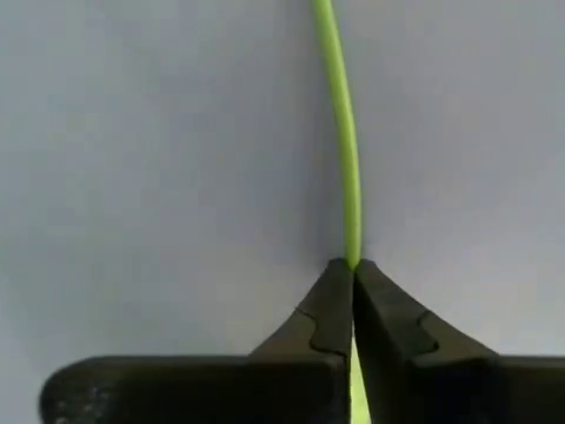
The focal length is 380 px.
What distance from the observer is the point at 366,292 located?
8.1 centimetres

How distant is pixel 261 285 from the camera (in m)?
0.12

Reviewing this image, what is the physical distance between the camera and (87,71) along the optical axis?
0.10m

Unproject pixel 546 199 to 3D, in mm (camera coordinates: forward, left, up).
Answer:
(98, -73, 3)

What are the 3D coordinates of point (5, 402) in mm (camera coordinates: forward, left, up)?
(140, 96, -66)

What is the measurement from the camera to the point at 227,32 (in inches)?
3.58

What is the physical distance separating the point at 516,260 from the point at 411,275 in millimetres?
31

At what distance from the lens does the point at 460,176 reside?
0.10m

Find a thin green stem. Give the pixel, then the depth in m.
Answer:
(346, 130), 0.096 m

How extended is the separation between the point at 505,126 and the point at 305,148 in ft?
0.17

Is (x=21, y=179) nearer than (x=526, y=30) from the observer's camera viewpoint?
No

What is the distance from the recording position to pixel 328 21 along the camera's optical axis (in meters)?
0.09

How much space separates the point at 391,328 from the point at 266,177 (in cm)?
5.3

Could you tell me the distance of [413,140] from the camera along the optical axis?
0.10m

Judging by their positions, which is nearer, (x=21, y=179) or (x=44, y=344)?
(x=21, y=179)

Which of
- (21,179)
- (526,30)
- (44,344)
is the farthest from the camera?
(44,344)

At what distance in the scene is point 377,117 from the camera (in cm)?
9.5

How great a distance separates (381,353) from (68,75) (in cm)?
9.8
